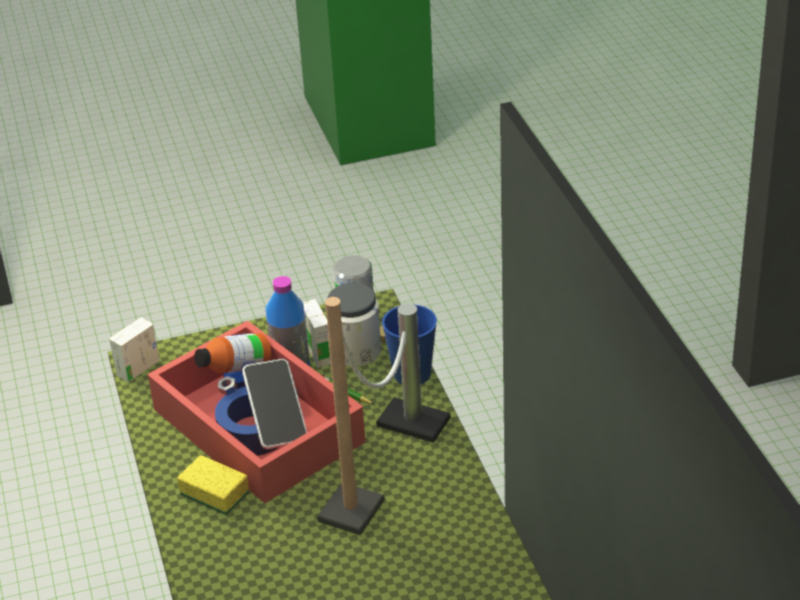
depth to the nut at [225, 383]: 8.8 ft
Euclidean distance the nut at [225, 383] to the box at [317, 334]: 0.6 ft
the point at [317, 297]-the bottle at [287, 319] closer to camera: the bottle at [287, 319]
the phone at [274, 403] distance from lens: 8.6 ft
